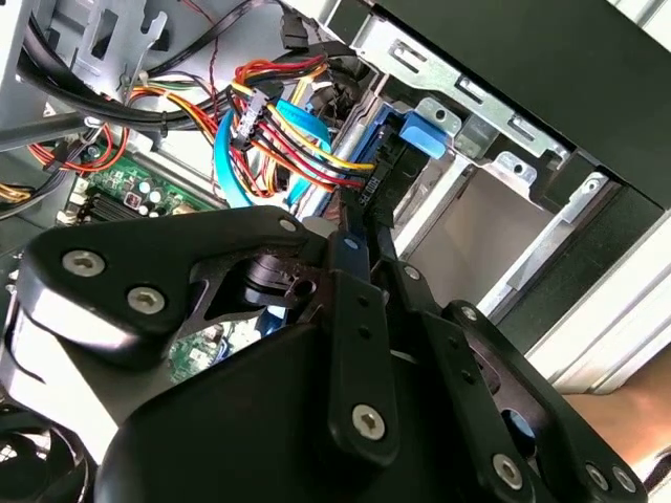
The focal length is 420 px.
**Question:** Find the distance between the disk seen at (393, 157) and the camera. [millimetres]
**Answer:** 164 mm

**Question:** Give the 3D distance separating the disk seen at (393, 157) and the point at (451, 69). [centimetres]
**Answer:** 3.9 cm

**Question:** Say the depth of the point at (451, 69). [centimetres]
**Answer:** 13.6 cm

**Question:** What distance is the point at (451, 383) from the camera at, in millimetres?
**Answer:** 81 mm

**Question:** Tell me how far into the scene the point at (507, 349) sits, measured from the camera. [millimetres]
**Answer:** 112 mm

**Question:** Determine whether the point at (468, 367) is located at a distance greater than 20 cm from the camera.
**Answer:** No

